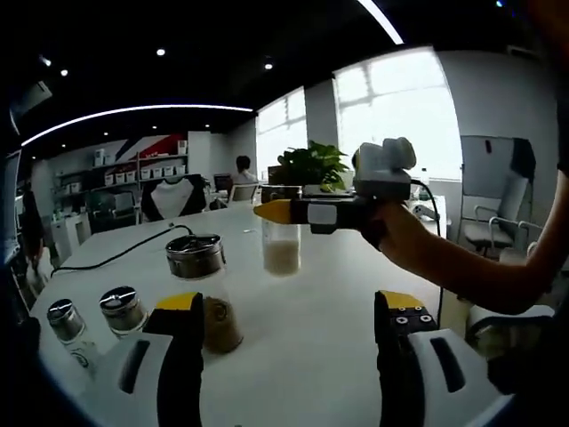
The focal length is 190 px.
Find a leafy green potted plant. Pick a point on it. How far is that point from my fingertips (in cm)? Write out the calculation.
Where the fingertips would meet: pixel (287, 284), depth: about 12.4 cm
Leafy green potted plant: pixel (316, 165), depth: about 91.9 cm
Forward = object depth - fingertip depth = 91.9 - 12.4 = 79.5 cm
Right of the fingertips: about 13.2 cm
Down from the fingertips: about -28.8 cm
Distance = sqrt(forward^2 + right^2 + down^2) = sqrt(79.5^2 + 13.2^2 + (-28.8)^2) = 85.6 cm
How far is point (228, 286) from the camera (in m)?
0.289
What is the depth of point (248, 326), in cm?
19.5
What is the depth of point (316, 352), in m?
0.152
